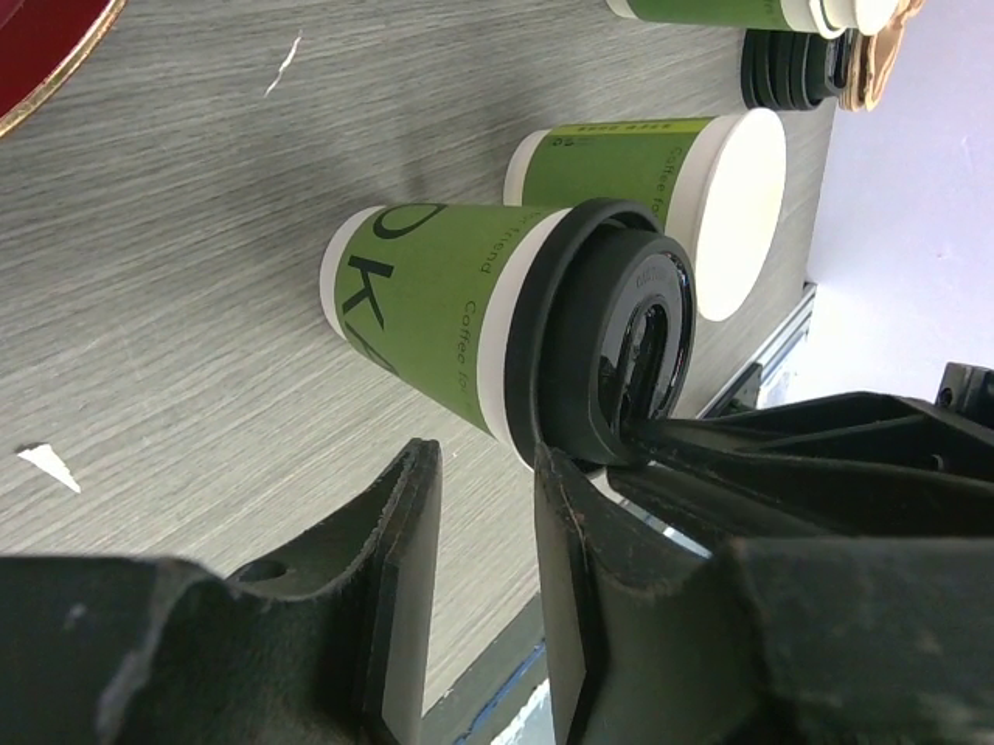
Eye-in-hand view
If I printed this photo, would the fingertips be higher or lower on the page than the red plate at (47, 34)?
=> lower
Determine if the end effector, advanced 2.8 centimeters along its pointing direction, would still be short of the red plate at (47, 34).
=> yes
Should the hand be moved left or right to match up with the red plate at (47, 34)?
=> left
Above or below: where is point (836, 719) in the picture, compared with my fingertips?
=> below
